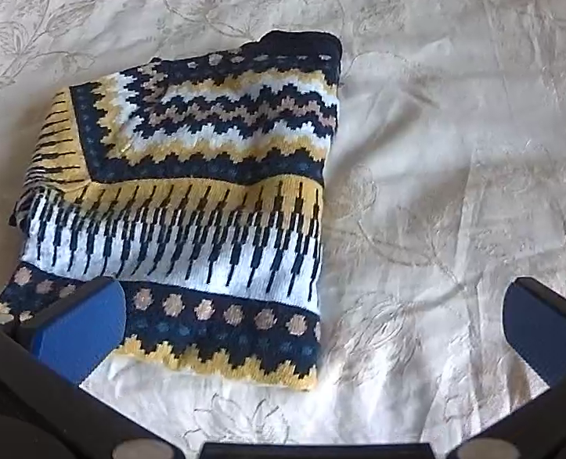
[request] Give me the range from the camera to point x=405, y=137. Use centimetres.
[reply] 41.5 centimetres.
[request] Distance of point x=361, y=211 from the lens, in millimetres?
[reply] 379 millimetres.
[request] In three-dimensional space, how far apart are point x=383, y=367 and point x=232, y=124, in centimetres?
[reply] 18.8 centimetres.
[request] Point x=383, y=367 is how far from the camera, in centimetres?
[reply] 32.1 centimetres.
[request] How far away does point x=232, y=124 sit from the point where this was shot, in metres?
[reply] 0.391 metres.
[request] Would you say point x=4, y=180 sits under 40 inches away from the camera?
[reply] Yes.
